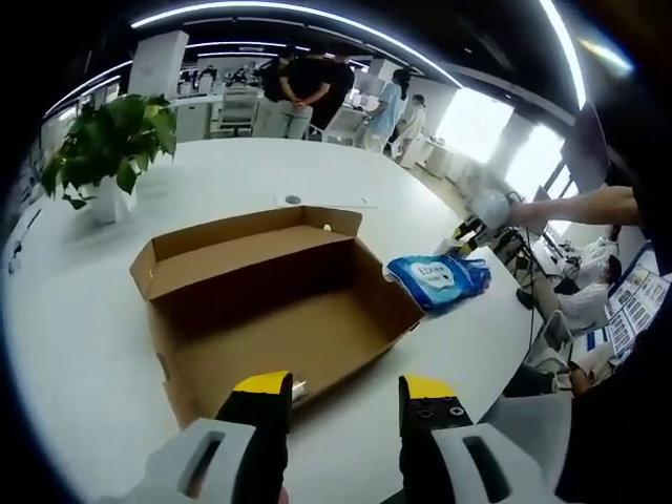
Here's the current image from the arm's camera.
Looking at the surface at [460, 349] and the surface at [350, 165], what sits nearer the lens is the surface at [460, 349].
The surface at [411, 177] sits 0.954m from the camera.
The distance separating the surface at [517, 366] and the surface at [460, 349] is roughly 0.195m.
The surface at [517, 366] sits 0.359m from the camera.
The camera is separated from the surface at [209, 377] by 0.205m.
The z-distance from the camera to the surface at [505, 184] is 3.031m.
The real-world distance between the surface at [341, 324] and the surface at [350, 165] is approximately 0.696m.
